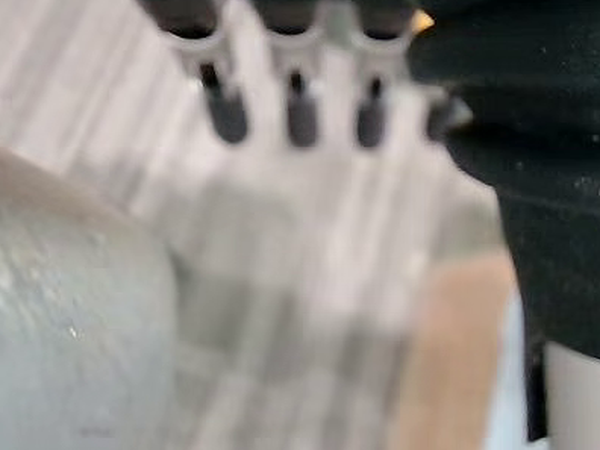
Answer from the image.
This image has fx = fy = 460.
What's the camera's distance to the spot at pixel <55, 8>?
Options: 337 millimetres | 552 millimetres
552 millimetres
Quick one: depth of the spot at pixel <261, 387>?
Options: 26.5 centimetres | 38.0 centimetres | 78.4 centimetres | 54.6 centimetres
54.6 centimetres
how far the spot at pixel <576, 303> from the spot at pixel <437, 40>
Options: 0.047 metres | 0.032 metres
0.047 metres
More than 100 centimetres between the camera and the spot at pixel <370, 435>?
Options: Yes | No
No
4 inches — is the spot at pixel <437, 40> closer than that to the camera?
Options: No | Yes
Yes
